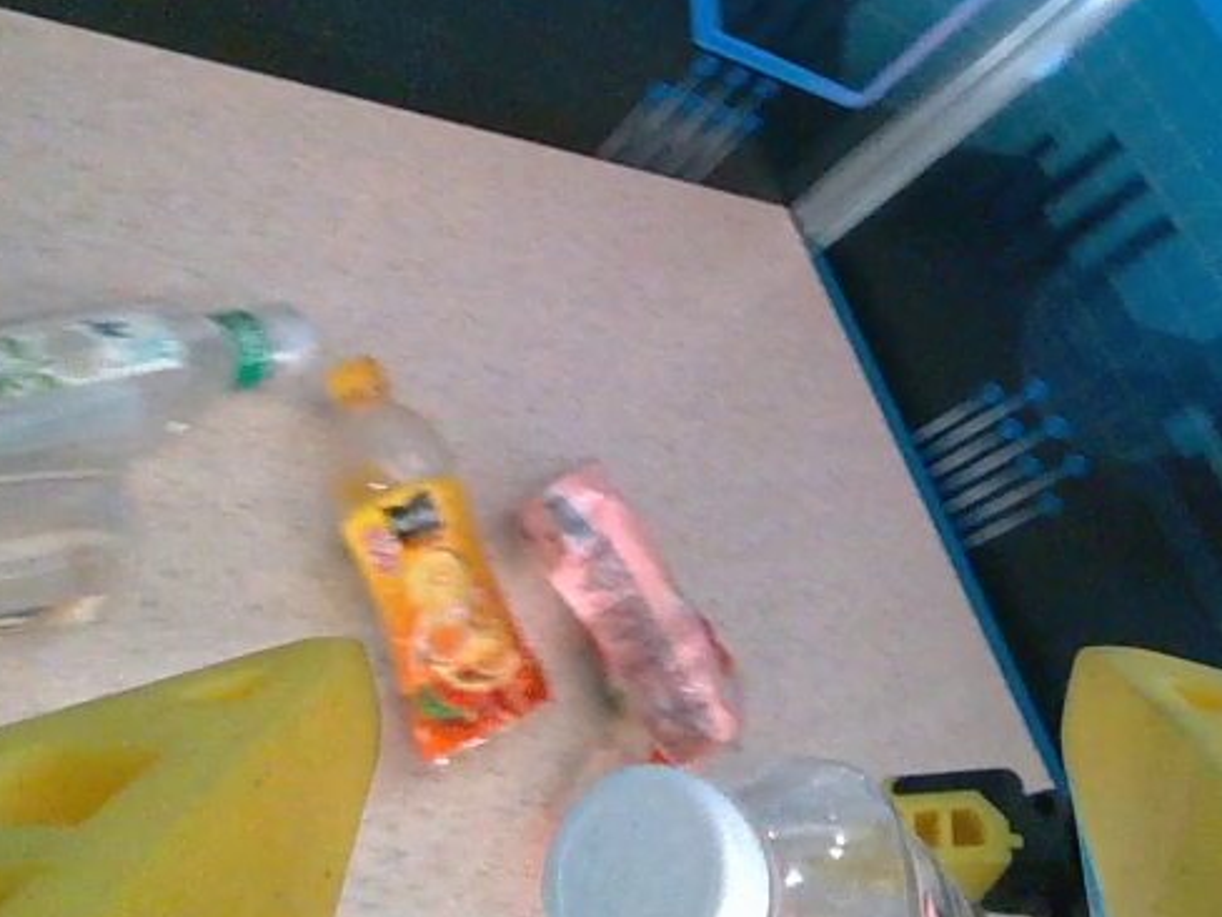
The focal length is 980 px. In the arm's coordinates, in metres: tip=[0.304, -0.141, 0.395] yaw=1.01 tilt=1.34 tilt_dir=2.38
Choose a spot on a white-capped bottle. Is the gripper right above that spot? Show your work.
White-capped bottle: at (83, 387)
Where the gripper would land: below the picture
Gap right in the picture ~ -0.067 m
Gap up in the picture ~ 0.223 m
Picture right, in the arm's axes = (cos(yaw), sin(yaw)) = (cos(1.01), sin(1.01)) = (0.532, 0.847)
Picture up, in the arm's axes = (-sin(yaw), cos(yaw)) = (-0.847, 0.532)
Move = gap right * picture right + gap up * picture up = -0.067 * (0.532, 0.847) + 0.223 * (-0.847, 0.532) = (-0.225, 0.062) m
New position = tip + move = (0.304, -0.141) + (-0.225, 0.062) = (0.079, -0.079) m
Distance to move = sqrt((-0.225)**2 + 0.062**2) = 0.233 m
Lined up (within 0.02 m)? 0.233 >= 0.02, so no
